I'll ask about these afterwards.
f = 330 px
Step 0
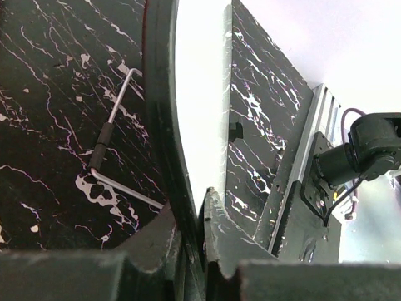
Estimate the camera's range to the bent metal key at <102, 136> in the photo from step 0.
~32.0 cm
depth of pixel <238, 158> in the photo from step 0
~45.2 cm
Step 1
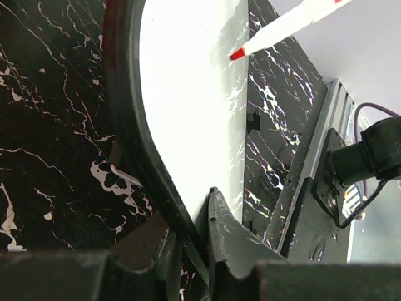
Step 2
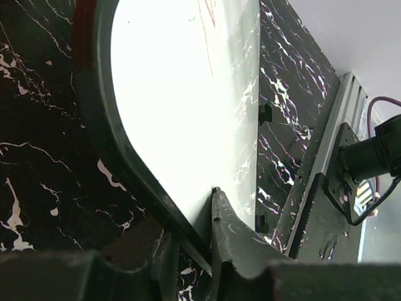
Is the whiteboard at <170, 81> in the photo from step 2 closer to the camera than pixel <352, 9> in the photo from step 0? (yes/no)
Yes
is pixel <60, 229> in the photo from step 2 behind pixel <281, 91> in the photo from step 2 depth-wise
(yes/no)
No
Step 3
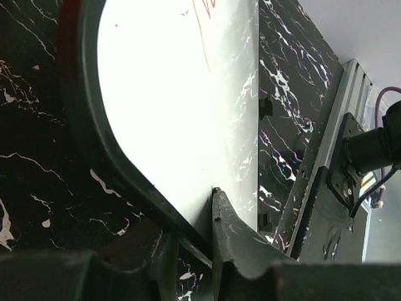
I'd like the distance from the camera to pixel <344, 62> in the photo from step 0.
~76.1 cm
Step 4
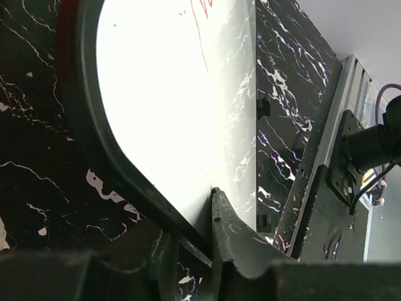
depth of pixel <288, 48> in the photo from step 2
~59.4 cm
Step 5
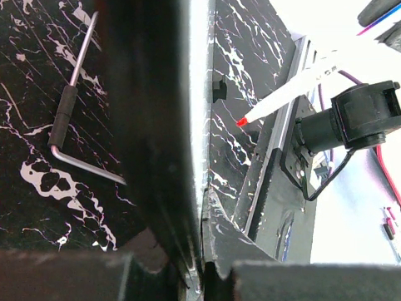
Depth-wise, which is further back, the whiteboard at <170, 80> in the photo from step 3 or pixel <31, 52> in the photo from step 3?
Pixel <31, 52> in the photo from step 3
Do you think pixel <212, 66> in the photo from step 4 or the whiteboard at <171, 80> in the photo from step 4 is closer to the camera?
The whiteboard at <171, 80> in the photo from step 4
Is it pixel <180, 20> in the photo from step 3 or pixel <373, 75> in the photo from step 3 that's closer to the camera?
Pixel <180, 20> in the photo from step 3
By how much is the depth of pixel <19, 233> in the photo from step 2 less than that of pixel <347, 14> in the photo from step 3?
48.2 cm
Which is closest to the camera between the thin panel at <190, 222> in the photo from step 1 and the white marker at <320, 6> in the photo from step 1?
The thin panel
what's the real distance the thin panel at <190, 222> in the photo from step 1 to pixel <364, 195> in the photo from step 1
~61.6 cm
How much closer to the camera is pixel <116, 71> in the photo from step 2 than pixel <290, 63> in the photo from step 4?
45.9 cm
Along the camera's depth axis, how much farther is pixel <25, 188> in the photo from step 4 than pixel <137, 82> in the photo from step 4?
~15.2 cm
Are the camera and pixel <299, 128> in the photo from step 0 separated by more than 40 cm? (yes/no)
Yes
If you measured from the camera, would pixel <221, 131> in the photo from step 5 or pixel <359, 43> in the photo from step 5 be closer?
Pixel <359, 43> in the photo from step 5
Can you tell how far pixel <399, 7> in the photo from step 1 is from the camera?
~65.6 cm
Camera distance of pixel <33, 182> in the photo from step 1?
~23.8 cm
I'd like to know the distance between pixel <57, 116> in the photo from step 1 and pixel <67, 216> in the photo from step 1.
~8.6 cm
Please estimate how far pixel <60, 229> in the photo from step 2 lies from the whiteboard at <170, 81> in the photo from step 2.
~16.9 cm
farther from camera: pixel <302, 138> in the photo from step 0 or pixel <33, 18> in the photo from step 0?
Pixel <302, 138> in the photo from step 0
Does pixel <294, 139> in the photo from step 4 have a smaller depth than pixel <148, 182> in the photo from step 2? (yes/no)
No
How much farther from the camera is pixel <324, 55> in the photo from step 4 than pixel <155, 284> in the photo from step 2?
56.7 cm
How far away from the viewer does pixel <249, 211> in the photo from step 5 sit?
~40.7 cm
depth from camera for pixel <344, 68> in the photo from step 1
~76.7 cm
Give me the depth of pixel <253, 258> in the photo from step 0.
~8.1 cm
